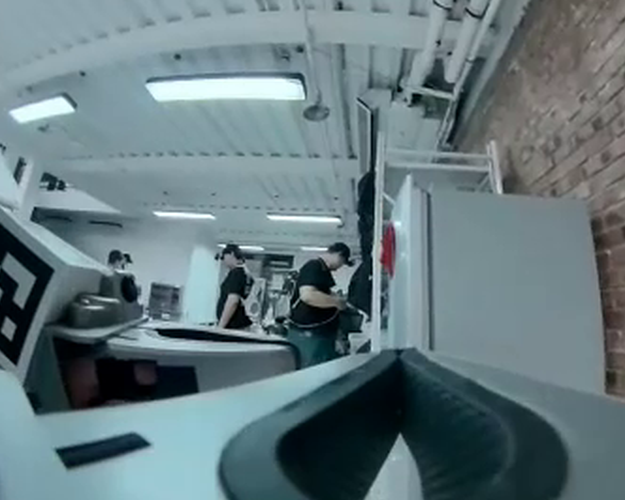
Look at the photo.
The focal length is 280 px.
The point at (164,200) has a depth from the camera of 4461 mm.
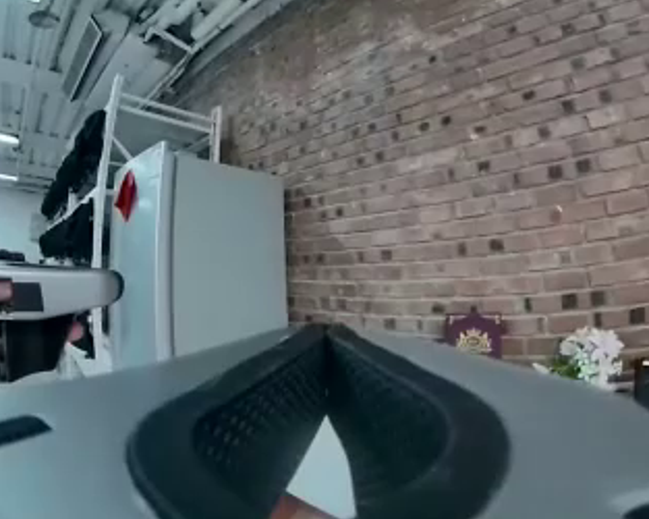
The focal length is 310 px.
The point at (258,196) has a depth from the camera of 1172 mm.
